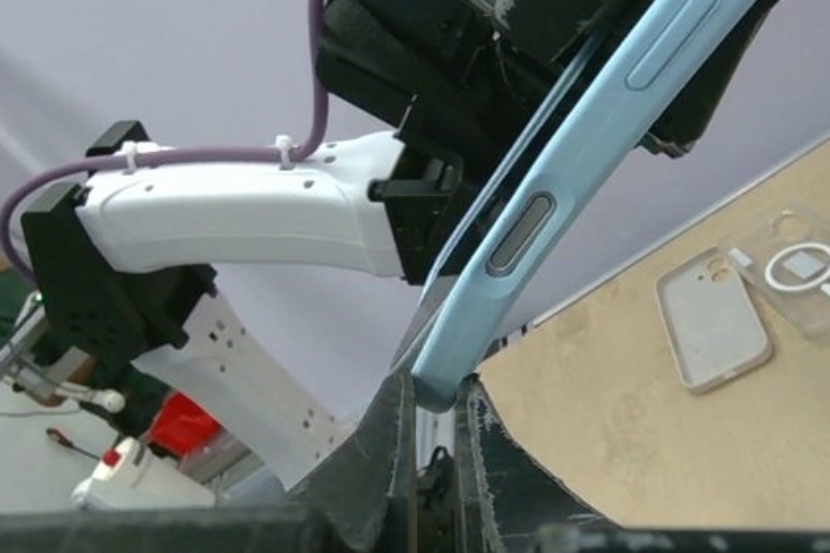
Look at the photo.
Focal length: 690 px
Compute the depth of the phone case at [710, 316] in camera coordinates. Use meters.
0.595 meters
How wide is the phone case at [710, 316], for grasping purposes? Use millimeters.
75 millimeters
